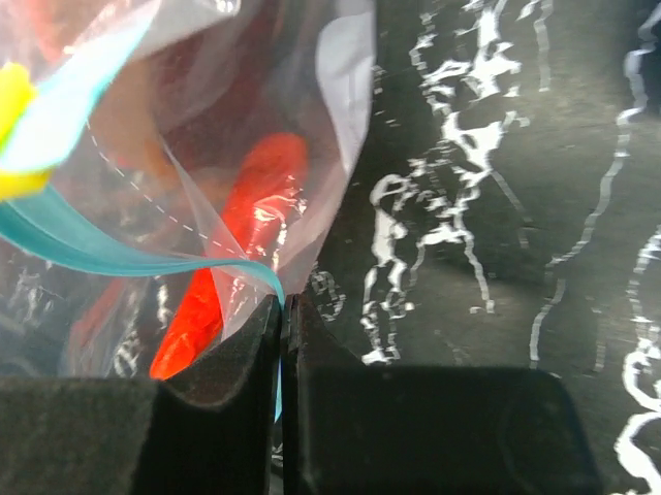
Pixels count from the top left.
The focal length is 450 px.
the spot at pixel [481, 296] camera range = 238 millimetres.
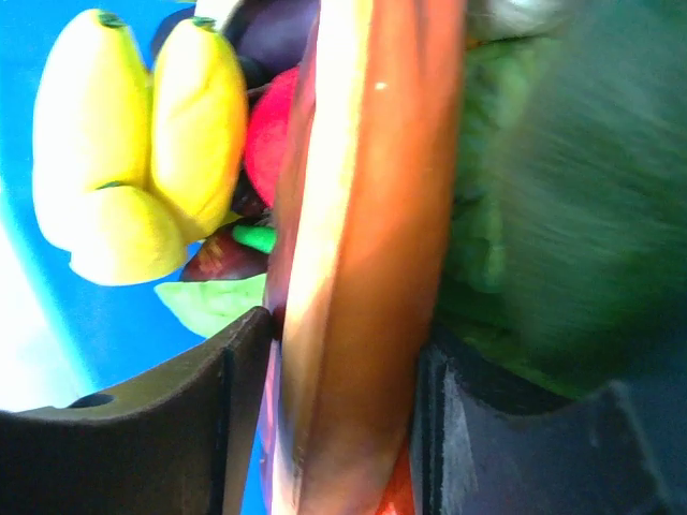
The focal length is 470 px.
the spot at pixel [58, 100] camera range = 146 millimetres.
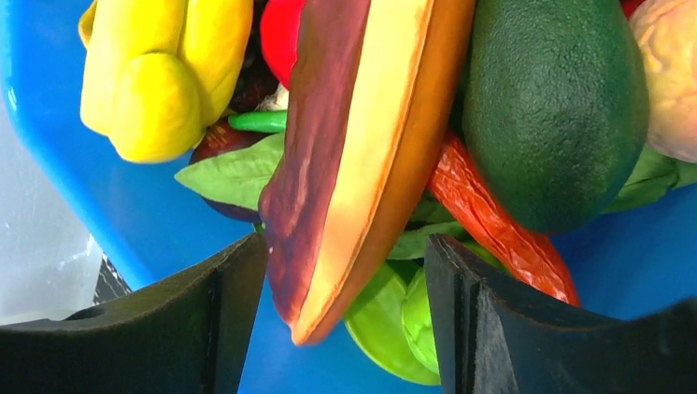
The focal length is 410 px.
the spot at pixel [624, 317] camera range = 145 millimetres.
